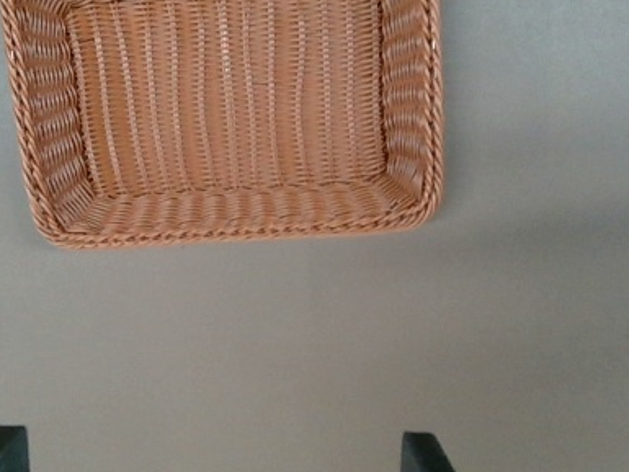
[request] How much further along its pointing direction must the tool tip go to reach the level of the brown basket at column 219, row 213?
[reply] ~39.2cm
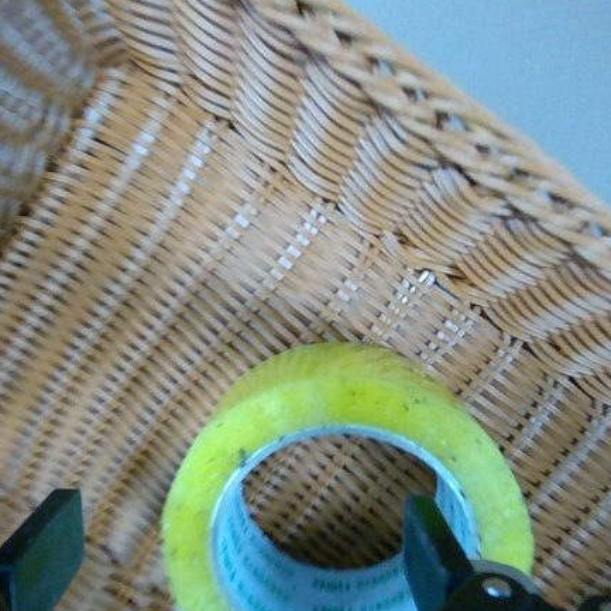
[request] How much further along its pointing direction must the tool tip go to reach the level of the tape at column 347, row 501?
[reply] ~5.1cm
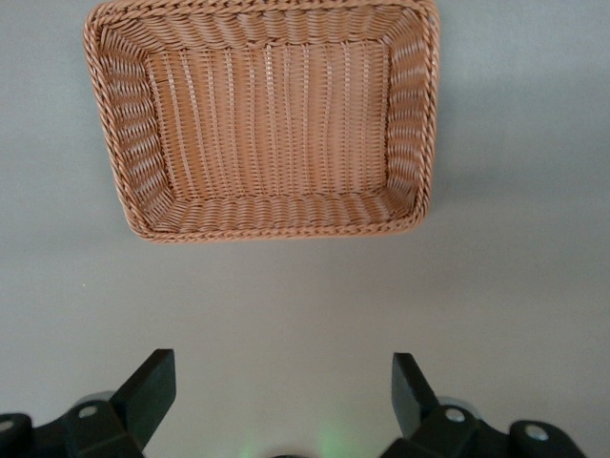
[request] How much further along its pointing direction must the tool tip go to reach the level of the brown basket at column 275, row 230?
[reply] ~26.5cm
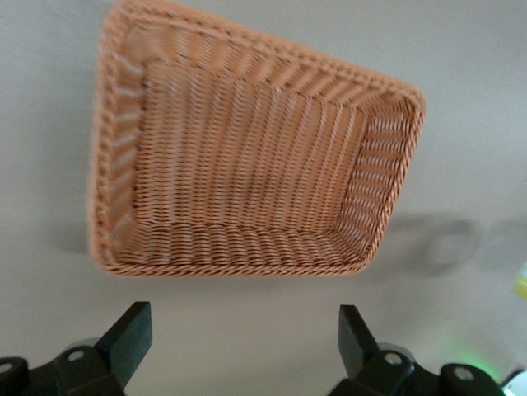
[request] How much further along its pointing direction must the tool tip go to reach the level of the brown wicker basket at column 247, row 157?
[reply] ~21.6cm
